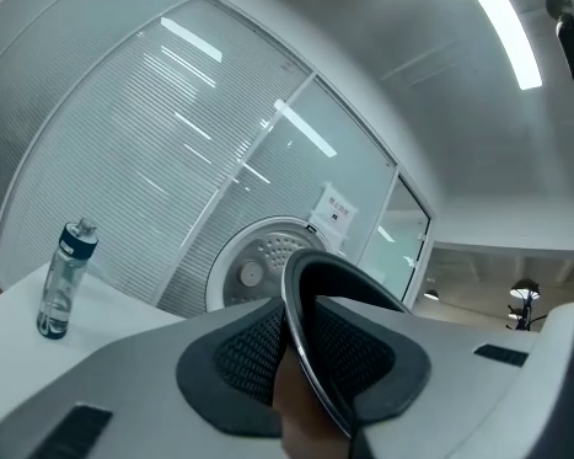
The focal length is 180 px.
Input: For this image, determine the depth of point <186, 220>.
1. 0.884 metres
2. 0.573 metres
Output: 1. 0.884 metres
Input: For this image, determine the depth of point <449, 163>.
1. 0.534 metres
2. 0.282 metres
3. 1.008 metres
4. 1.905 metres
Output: 4. 1.905 metres
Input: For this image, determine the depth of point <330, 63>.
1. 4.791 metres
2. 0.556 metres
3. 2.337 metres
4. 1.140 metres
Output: 4. 1.140 metres
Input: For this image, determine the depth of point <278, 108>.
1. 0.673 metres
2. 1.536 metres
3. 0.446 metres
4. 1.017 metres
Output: 4. 1.017 metres
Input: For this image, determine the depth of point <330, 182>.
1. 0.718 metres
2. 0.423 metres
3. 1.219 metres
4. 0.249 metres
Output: 3. 1.219 metres
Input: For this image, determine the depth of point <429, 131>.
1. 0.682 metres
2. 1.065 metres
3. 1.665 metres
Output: 3. 1.665 metres
